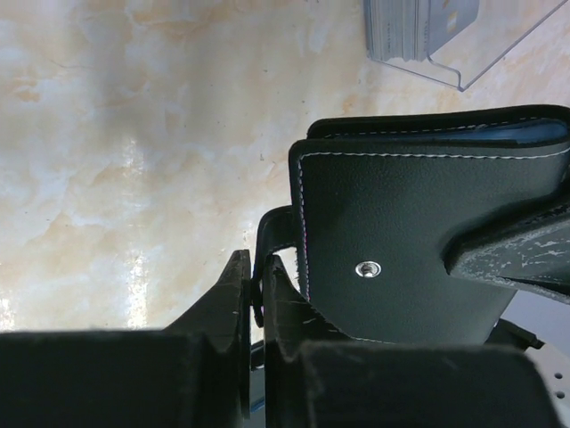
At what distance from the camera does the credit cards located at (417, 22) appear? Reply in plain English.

The distance from the camera to the credit cards located at (417, 22) is 21.3 centimetres.

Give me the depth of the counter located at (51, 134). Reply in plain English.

The camera sees the counter located at (51, 134) at a depth of 14.6 centimetres.

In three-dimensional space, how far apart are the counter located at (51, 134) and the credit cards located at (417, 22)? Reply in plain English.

The counter located at (51, 134) and the credit cards located at (417, 22) sit about 19.1 centimetres from each other.

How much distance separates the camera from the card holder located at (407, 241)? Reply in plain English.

The distance from the camera to the card holder located at (407, 241) is 12.7 centimetres.

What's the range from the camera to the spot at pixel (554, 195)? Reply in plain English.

The camera sees the spot at pixel (554, 195) at a depth of 11.5 centimetres.

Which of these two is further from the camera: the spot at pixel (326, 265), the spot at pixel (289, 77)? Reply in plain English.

Given the spot at pixel (326, 265) and the spot at pixel (289, 77), the farther one from the lens is the spot at pixel (289, 77).

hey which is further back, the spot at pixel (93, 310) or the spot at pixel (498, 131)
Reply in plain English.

Checking the spot at pixel (93, 310) against the spot at pixel (498, 131), the farther from the camera turns out to be the spot at pixel (93, 310).

